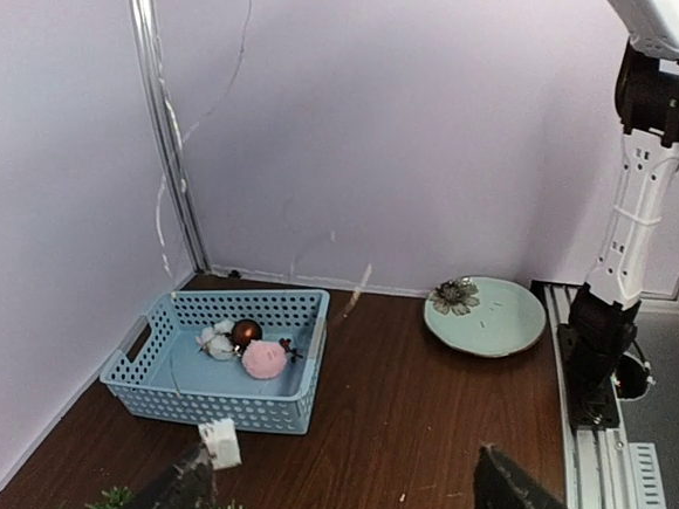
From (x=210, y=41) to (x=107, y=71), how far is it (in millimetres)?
196

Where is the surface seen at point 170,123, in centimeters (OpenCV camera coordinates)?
(-34.1, -26.6, 71.8)

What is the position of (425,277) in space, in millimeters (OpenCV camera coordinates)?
(163, 44, 735)

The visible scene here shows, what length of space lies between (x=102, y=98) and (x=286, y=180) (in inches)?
14.86

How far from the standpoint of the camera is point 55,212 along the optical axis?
0.513 m

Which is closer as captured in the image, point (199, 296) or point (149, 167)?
point (199, 296)

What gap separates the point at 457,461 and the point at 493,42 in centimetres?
57.1

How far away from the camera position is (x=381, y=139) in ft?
2.074

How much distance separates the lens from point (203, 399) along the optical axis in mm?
428

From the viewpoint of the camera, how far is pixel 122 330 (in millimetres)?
663

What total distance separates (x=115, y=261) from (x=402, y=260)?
53.6 centimetres

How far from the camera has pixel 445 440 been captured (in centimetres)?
42.4

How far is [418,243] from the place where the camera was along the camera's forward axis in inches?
27.83

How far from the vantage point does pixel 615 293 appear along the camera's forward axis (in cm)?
36.5

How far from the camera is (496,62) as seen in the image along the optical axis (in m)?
0.515

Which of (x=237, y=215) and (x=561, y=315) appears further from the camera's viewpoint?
(x=237, y=215)

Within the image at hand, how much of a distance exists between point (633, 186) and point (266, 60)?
0.580 metres

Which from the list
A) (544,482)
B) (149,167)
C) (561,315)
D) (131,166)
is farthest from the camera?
(149,167)

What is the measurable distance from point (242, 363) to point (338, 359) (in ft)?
0.461

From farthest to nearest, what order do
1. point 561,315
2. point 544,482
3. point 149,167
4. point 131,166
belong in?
point 149,167, point 131,166, point 561,315, point 544,482

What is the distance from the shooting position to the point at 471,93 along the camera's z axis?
55.1cm

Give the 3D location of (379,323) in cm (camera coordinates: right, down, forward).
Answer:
(6.5, 11.1, 62.8)
